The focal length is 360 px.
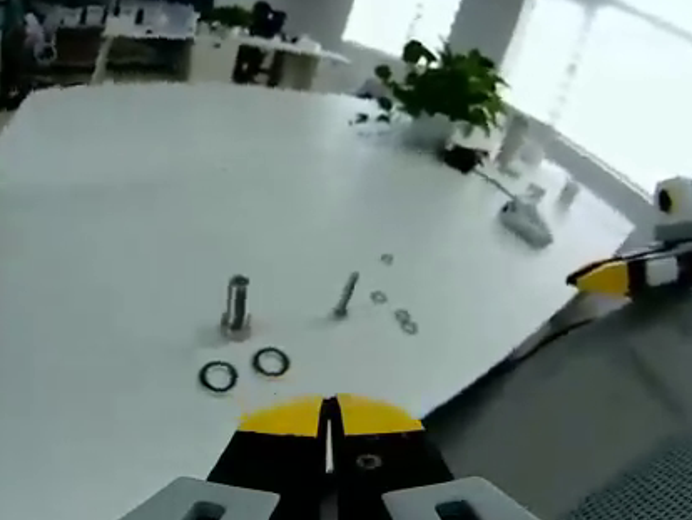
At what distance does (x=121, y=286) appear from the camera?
331 millimetres

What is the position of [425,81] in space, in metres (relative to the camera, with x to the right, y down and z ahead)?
(0.248, -0.534, 0.953)

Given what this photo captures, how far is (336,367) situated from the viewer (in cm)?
34.5

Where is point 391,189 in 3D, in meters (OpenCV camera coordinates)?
(0.097, -0.146, 0.725)

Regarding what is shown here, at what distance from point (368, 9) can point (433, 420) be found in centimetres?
468.4

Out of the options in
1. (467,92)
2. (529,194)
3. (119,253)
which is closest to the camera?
(119,253)

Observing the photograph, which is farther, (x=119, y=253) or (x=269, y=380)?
(x=119, y=253)

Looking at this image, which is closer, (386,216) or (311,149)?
(386,216)

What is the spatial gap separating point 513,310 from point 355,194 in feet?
1.152

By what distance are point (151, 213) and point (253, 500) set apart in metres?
0.475

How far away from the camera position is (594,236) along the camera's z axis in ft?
3.181

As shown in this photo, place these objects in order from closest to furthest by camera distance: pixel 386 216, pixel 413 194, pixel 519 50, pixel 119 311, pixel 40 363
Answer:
pixel 40 363
pixel 119 311
pixel 386 216
pixel 413 194
pixel 519 50

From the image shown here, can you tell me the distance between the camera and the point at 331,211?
584mm

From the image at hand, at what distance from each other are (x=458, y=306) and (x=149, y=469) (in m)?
0.418

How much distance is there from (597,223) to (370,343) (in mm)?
1226

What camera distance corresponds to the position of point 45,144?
492 millimetres

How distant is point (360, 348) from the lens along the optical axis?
372 mm

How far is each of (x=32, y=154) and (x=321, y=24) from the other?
202.85 inches

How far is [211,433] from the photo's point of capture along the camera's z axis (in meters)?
0.251

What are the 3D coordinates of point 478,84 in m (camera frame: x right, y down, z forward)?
(0.409, -0.519, 0.917)

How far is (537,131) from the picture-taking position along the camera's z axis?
219.4 cm

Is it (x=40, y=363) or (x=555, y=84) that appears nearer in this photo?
(x=40, y=363)

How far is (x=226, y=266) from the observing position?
41.0cm
